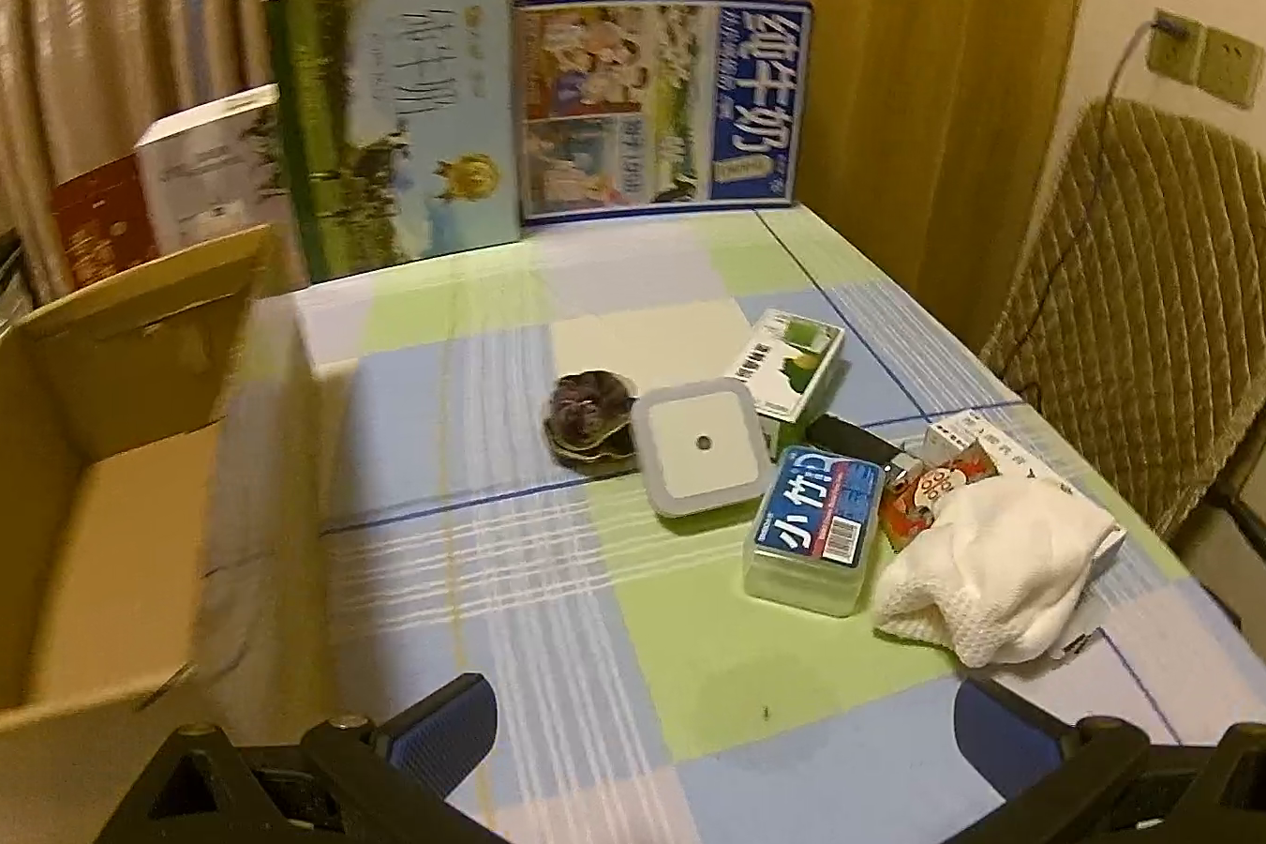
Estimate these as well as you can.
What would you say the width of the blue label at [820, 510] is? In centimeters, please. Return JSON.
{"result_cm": 5.1}

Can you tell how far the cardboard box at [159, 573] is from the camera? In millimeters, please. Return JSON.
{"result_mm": 295}

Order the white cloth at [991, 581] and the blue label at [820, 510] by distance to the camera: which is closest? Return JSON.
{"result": "white cloth"}

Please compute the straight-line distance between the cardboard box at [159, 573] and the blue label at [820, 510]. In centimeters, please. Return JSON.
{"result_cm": 36.5}

